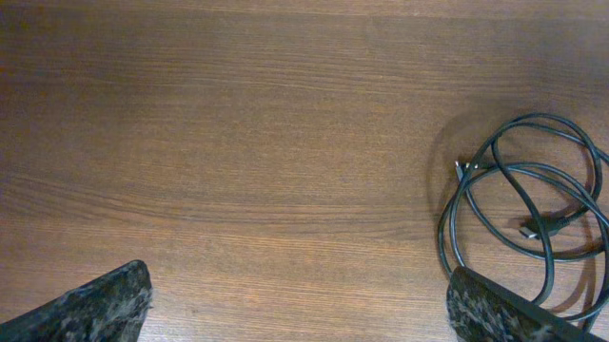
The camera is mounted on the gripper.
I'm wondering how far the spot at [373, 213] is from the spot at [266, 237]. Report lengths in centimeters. Approx. 12.2 cm.
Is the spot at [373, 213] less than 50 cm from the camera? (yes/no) Yes.
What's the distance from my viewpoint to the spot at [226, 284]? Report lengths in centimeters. Approx. 33.7 cm.
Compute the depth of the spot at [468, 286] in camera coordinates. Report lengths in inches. Approx. 3.4 in.
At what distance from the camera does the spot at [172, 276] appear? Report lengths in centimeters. Approx. 34.1 cm.
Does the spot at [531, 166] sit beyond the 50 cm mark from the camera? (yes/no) No.
